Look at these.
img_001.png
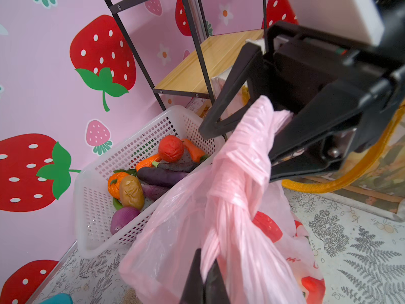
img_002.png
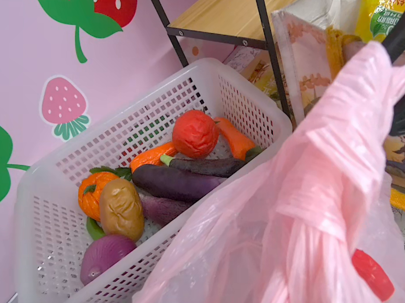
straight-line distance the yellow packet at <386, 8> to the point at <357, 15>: 0.038 meters
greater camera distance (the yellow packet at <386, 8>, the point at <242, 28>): the point at <242, 28>
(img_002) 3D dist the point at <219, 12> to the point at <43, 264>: 0.388 meters
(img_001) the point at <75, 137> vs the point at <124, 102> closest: the point at <75, 137>
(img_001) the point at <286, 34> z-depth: 0.133 meters
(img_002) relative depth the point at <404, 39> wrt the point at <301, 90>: -0.203 meters
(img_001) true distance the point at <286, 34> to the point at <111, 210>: 0.505 meters
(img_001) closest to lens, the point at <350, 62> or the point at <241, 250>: the point at <241, 250>
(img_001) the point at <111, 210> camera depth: 0.458 meters
